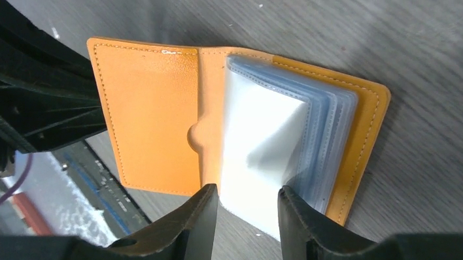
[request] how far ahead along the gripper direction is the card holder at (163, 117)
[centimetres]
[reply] 4.2
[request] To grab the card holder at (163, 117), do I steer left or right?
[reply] left
